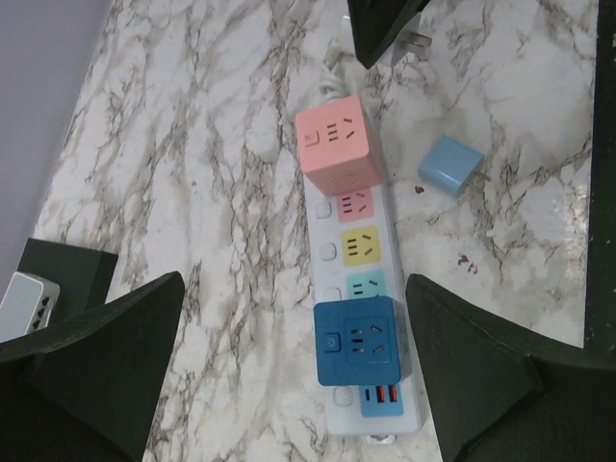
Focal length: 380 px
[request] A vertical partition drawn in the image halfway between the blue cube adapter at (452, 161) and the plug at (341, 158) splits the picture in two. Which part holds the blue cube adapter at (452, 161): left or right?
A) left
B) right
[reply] B
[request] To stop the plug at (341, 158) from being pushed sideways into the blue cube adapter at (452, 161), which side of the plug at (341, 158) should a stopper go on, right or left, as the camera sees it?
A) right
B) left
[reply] A
